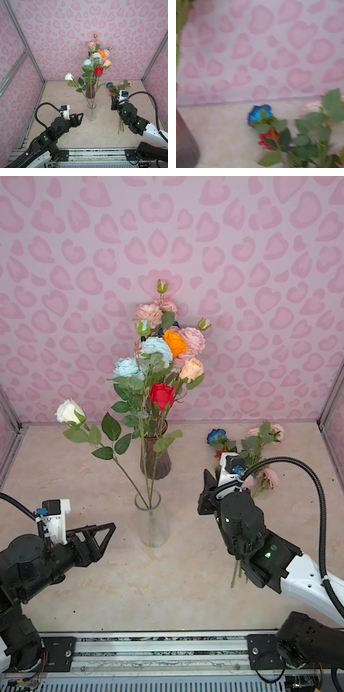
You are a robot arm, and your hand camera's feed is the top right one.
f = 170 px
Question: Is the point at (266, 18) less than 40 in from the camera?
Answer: yes

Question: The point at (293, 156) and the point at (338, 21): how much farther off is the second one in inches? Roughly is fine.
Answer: 5 in

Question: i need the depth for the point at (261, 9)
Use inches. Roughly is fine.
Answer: 20 in

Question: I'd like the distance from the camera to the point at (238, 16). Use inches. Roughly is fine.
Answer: 20 in

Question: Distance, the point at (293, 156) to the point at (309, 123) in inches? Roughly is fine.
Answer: 4 in

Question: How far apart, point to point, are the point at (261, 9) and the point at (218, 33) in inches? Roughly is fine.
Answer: 5 in

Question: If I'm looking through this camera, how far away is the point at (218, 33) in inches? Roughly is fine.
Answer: 20 in

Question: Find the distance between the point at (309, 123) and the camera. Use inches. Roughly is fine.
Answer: 19 in

